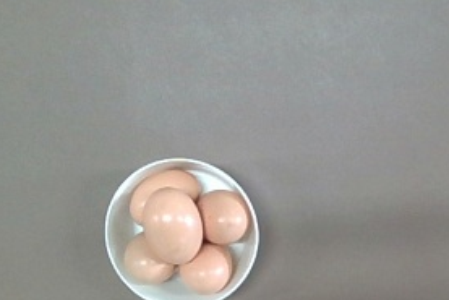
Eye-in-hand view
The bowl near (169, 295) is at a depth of 19.7 inches.
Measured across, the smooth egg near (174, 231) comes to 1.8 inches.
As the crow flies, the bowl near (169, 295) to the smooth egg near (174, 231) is 2.5 inches.
